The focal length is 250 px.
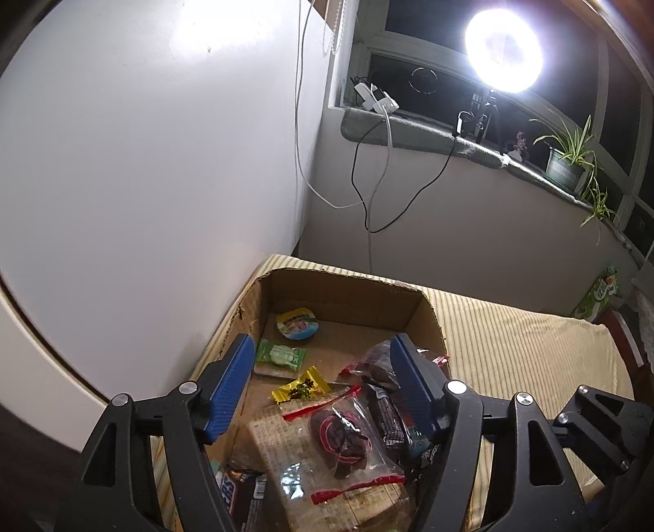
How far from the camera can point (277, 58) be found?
21.4 centimetres

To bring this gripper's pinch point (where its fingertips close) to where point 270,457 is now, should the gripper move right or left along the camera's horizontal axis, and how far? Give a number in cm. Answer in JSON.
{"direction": "left", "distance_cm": 3.4}

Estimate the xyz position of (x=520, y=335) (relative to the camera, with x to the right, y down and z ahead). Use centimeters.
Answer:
(30.1, 9.6, 28.4)

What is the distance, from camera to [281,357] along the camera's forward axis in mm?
223

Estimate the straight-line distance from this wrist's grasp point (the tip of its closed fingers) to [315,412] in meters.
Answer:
0.051

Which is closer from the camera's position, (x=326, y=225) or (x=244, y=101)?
(x=244, y=101)

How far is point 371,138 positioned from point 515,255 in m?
0.553

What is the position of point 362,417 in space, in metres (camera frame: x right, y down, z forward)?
(0.026, 0.095, 0.144)

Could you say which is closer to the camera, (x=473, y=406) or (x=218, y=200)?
(x=473, y=406)

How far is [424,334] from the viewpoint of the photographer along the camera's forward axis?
0.739 ft

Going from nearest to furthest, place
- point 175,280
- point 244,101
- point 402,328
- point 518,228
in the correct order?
point 175,280
point 244,101
point 402,328
point 518,228

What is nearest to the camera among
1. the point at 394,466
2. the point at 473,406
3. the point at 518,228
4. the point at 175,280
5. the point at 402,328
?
the point at 473,406

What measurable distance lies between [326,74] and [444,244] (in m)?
0.539

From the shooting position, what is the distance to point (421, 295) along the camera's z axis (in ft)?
0.784

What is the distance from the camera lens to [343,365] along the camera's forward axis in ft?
0.756

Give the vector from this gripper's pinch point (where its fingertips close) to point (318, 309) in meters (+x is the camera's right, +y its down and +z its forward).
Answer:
(-0.004, 0.005, 0.137)

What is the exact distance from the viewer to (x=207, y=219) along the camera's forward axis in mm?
201

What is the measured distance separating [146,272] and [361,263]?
0.649 metres

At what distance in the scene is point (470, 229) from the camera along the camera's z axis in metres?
0.602

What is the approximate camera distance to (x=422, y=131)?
1.596 feet

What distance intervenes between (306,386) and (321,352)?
4.5cm

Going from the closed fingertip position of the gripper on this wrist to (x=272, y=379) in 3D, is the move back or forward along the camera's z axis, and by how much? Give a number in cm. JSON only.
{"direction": "forward", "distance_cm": 7.9}

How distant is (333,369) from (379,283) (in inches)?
3.69

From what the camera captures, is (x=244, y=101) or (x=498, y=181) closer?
(x=244, y=101)

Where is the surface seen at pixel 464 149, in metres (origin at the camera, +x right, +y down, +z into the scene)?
(0.341, -0.291, 0.481)

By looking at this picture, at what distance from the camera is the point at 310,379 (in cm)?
20.6

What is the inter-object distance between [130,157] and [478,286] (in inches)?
34.11
